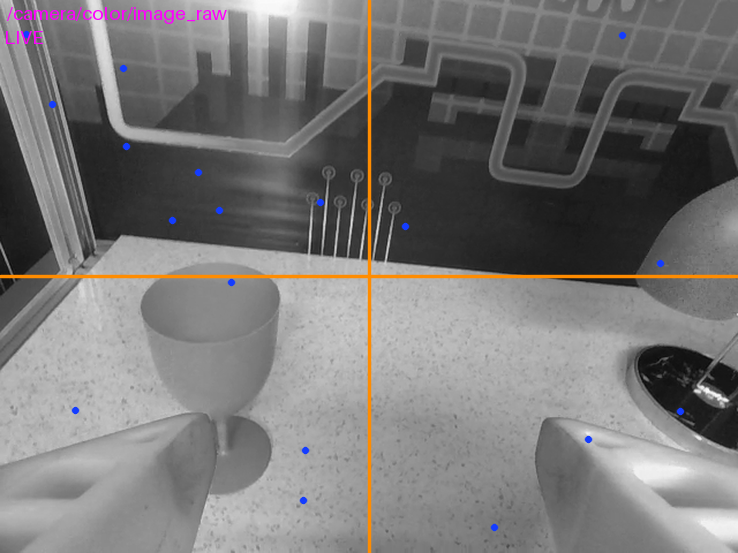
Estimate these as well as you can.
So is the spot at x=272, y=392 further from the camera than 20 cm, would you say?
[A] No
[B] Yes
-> B
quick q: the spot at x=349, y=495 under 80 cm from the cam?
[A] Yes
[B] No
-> A
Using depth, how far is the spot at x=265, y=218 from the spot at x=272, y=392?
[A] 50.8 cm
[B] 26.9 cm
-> B
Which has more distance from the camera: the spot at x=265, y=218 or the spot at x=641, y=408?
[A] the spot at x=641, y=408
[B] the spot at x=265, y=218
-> B
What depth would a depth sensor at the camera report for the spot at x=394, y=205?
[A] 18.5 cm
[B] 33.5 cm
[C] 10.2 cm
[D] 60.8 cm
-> D
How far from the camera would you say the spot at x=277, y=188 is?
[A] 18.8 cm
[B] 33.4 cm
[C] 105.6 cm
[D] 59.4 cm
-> D
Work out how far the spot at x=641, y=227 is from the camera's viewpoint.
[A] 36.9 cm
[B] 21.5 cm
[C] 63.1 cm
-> C
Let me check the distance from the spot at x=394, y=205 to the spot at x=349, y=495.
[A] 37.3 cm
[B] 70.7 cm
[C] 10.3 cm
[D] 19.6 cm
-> A
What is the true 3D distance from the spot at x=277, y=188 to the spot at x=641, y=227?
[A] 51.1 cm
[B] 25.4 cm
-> A
